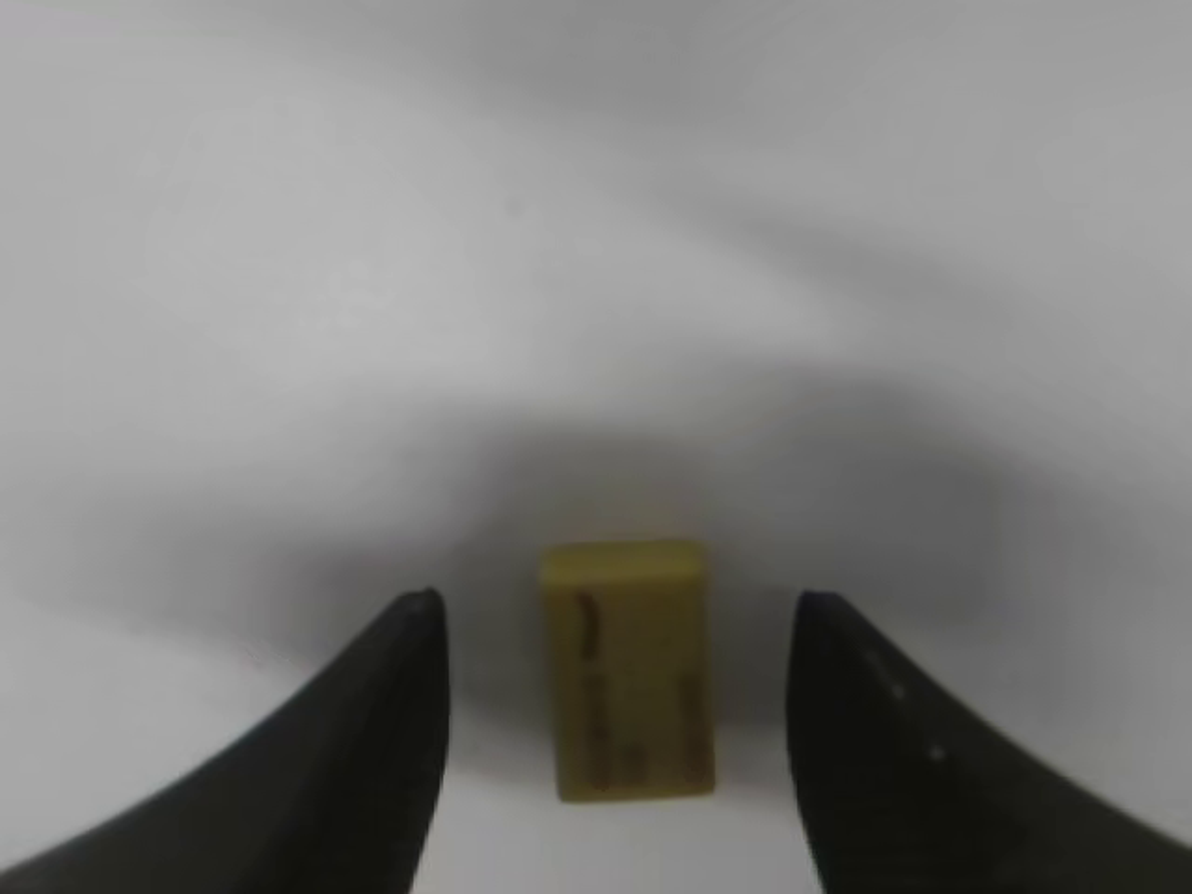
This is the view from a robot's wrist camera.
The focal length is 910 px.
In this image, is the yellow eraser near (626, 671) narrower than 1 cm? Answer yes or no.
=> no
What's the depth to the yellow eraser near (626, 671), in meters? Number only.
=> 0.117
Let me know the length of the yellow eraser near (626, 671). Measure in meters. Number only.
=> 0.033
